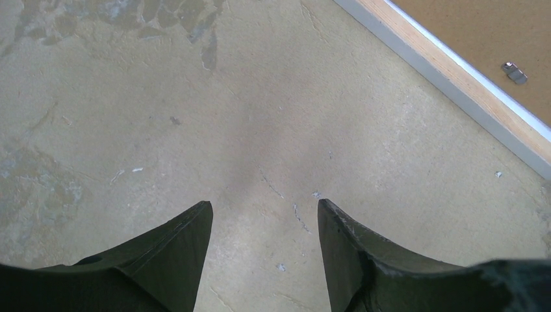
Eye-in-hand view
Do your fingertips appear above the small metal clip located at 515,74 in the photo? no
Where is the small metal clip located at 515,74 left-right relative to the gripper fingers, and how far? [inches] 8.4 to the right
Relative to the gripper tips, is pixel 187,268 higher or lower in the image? lower
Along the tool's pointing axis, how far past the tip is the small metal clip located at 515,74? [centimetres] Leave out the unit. 13.4
